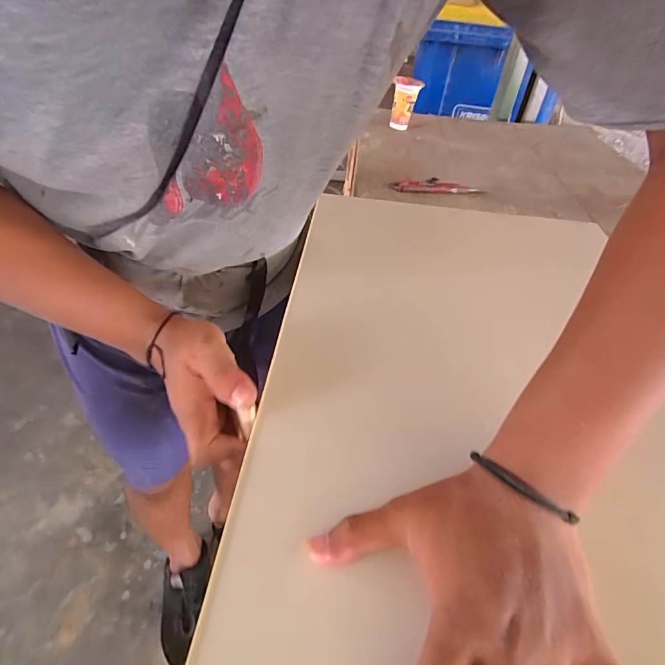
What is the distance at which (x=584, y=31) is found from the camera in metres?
0.201

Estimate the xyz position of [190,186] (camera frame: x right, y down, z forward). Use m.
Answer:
(-0.087, -0.089, 0.251)

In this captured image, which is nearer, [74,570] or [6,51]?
[6,51]

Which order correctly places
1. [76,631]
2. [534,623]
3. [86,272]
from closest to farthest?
[534,623] → [86,272] → [76,631]

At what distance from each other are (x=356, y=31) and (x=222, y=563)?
275 mm

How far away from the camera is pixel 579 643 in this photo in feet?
0.625

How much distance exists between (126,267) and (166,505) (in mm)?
488

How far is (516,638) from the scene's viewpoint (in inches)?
7.30

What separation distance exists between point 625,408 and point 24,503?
1304 mm

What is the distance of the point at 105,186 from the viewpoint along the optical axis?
0.242 m

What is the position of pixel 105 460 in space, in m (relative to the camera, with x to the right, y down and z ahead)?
(-0.648, 0.366, 1.176)

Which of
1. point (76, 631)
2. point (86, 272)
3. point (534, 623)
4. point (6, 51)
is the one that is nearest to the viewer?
point (6, 51)

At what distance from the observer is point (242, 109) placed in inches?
8.25

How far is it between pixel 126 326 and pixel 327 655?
264mm

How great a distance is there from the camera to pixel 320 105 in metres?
0.225

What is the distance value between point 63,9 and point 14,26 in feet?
0.070

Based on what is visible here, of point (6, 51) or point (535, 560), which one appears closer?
point (6, 51)

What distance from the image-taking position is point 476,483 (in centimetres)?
22.9

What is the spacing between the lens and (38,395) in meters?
1.297

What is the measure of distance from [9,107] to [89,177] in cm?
4.7

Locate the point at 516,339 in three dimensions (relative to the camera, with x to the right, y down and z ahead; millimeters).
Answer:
(191, 8, 427)

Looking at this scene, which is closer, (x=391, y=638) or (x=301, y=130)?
(x=391, y=638)

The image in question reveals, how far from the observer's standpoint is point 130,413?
0.550 m
